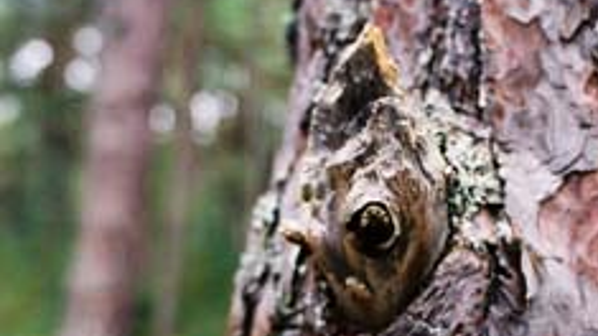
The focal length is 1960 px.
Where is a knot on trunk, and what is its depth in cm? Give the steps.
Pixel: (372, 187)
Edge pixels: (365, 29), (377, 327)
Apparent size = √((377 - 365)² + (327 - 29)²) = 298 px
True size ≈ 14.9 cm
Depth = focal length × true size / apparent size = 1960 × 14.9 / 298 = 98.0 cm
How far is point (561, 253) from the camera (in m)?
0.999
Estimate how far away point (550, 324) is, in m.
0.994
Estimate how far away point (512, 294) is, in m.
0.992
